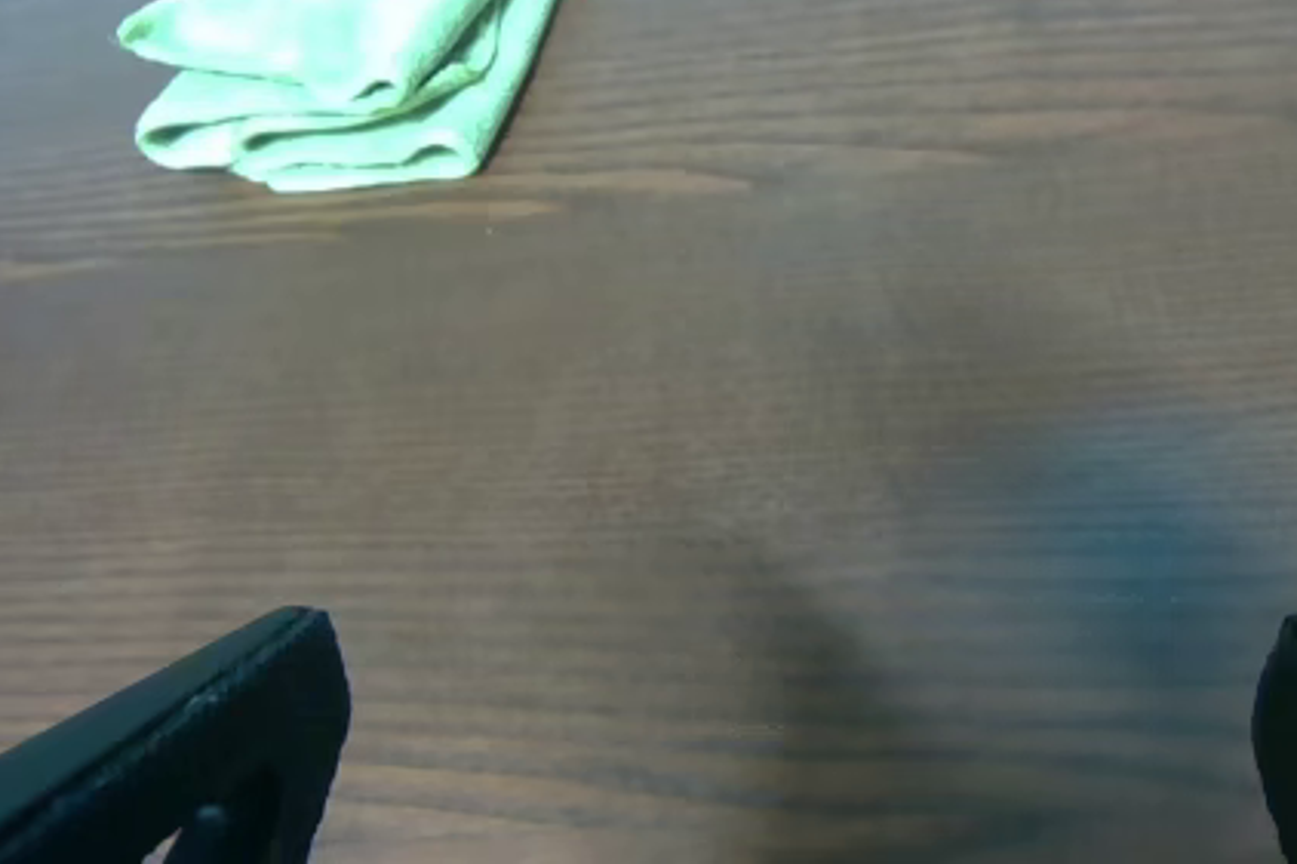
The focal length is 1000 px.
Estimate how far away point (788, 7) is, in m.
0.368
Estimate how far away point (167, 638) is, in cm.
24.3
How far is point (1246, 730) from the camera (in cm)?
19.2
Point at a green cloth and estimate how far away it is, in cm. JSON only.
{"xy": [348, 35], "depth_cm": 35.5}
